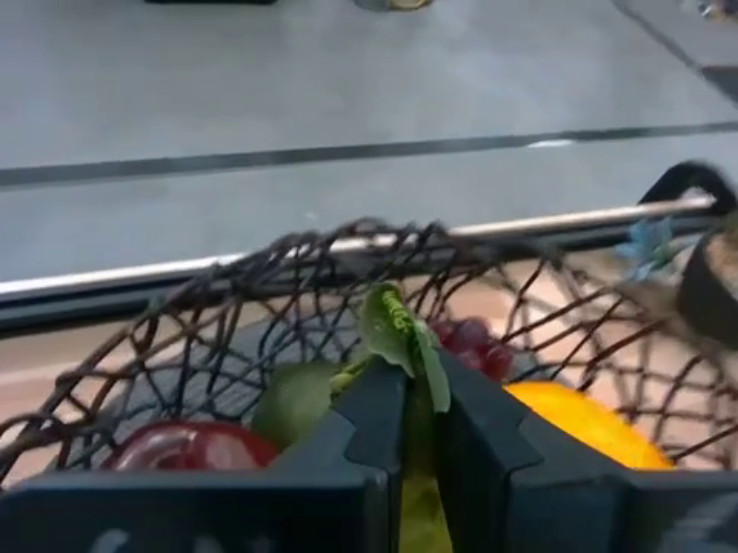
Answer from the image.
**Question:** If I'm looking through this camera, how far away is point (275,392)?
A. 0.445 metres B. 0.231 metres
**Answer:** B.

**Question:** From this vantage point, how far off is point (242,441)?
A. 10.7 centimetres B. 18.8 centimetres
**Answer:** B.

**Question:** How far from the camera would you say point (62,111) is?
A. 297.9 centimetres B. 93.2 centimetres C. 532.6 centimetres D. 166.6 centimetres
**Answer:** D.

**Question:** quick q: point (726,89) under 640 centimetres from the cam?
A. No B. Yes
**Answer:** B.

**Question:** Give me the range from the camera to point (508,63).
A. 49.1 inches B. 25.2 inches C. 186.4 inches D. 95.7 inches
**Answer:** D.

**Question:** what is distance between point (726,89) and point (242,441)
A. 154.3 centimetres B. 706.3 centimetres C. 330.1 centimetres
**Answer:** C.

